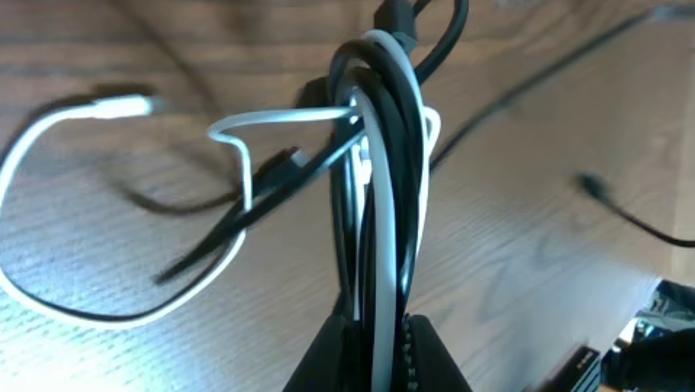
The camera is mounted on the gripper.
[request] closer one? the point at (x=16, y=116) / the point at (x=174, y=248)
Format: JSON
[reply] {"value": "point at (x=16, y=116)"}
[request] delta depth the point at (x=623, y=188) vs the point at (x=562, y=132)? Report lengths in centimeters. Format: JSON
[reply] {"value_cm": 14.1}
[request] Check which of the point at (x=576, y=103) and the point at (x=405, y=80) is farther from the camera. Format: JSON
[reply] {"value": "point at (x=576, y=103)"}
